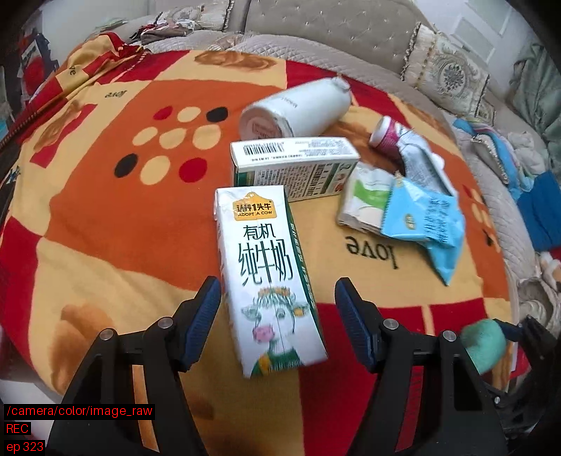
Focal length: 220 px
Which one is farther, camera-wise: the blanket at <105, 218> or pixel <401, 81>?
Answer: I'd go with pixel <401, 81>.
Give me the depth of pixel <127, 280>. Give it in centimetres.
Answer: Close to 13.1 centimeters.
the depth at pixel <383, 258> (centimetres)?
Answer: Roughly 18.2 centimeters.
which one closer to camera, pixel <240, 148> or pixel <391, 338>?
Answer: That's pixel <391, 338>.
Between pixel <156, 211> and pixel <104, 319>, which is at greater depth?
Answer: Pixel <156, 211>, I'd say.
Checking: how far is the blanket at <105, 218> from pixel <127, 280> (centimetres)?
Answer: The distance is about 6.9 centimeters.
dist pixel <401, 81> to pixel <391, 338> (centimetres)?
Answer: Roughly 148.4 centimeters in a straight line.
